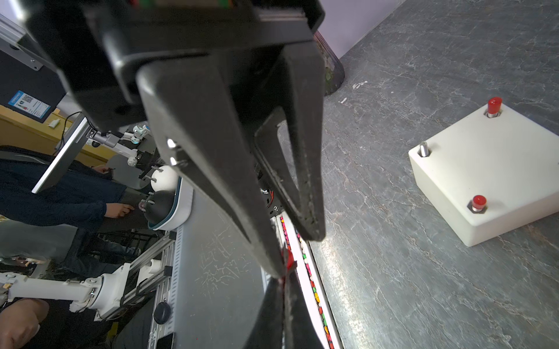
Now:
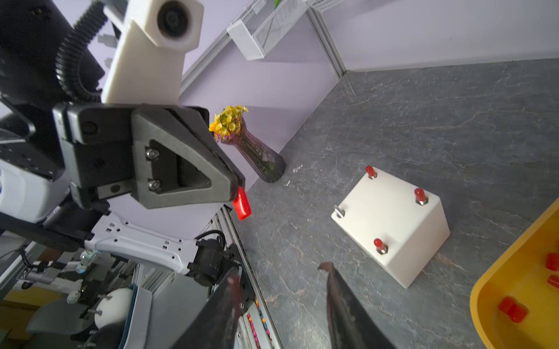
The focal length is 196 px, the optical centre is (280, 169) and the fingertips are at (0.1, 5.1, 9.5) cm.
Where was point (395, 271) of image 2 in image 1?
[476, 232]
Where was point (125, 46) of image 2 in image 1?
out of view
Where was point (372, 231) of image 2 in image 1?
[469, 183]
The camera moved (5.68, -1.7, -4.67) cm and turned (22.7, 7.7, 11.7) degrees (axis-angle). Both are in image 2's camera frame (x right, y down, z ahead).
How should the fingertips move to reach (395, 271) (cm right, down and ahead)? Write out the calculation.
In image 1: (476, 232)
Lens distortion: small
With the camera's turn undone = (476, 232) rotated by (-22.7, -7.7, -11.7) degrees = (473, 274)
Disparity in x = 473 − 395 = 78 px
Pixels from centre = 473 − 280 = 193 px
Depth = (focal length × move right − pixels from centre × move ahead) ÷ disparity = (196 × 5.68 − 193 × (-4.67)) ÷ 78 = (1113.28 − (-901.31)) ÷ 78 = 2014.59 ÷ 78 = 25.8 cm
Right of the camera ≈ 15.1 cm
Down from the camera ≈ 12.5 cm
From the fingertips = (right, down, depth) − fingertips = (15.1, 12.5, 25.8) − (0.1, 5.1, 9.5) = (15.0, 7.4, 16.3) cm
If I closed now, would that point be between the fingertips? no
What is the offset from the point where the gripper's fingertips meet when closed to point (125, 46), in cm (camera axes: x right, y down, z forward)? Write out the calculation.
In image 1: out of view, so can't triangulate
Depth by eye ≈ 10.3 cm
Right of the camera ≈ -8.2 cm
Down from the camera ≈ -6.0 cm
From the fingertips = (right, down, depth) − fingertips = (-8.2, -6.0, 10.3) − (0.1, 5.1, 9.5) = (-8.3, -11.1, 0.8) cm
If I closed now, would that point be between the fingertips? no
